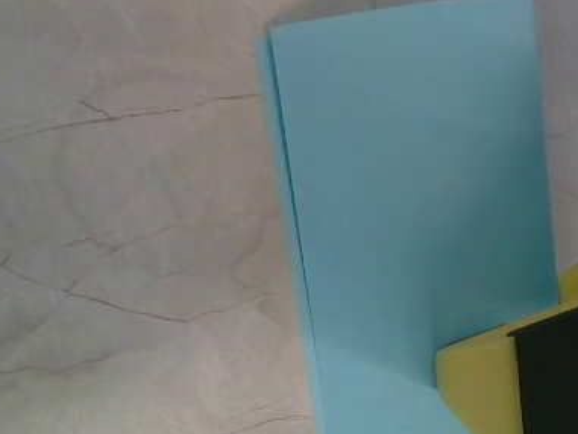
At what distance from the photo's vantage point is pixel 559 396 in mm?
129

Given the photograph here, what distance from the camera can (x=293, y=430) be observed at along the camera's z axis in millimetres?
164

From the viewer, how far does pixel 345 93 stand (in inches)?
6.78

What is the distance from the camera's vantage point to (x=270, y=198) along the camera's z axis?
161 millimetres

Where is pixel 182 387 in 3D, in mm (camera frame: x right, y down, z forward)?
(-26, 42, 143)

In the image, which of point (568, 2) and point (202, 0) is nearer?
point (202, 0)

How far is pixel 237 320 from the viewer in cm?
15.3

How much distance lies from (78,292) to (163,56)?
2.30 inches

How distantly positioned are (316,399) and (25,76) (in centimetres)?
11.3

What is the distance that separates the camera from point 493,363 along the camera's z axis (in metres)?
0.141

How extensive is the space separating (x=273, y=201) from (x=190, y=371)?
0.164ft

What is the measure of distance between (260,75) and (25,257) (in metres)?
0.076

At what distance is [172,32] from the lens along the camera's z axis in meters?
0.144

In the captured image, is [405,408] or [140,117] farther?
[405,408]

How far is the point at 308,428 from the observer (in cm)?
16.7

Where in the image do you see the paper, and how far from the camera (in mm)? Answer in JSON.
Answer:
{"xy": [419, 188], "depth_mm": 182}

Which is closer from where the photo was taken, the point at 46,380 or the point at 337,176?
the point at 46,380

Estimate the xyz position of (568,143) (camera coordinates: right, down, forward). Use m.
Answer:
(0.117, -0.030, 0.258)
